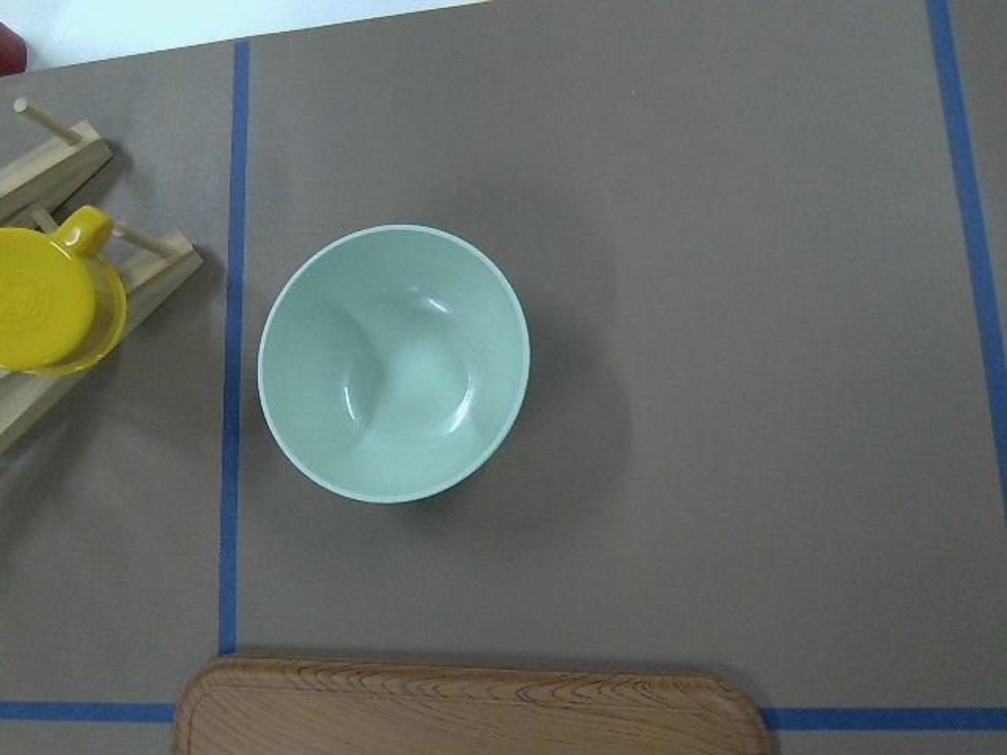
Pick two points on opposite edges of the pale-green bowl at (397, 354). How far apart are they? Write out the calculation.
Actual size ~ 13.4 cm
Edge pixels: (293, 463), (492, 264)
Apparent size = sqrt((492 - 293)**2 + (463 - 264)**2) = 281 px
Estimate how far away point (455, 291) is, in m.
0.380
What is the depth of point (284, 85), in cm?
44.9
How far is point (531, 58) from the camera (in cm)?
42.4
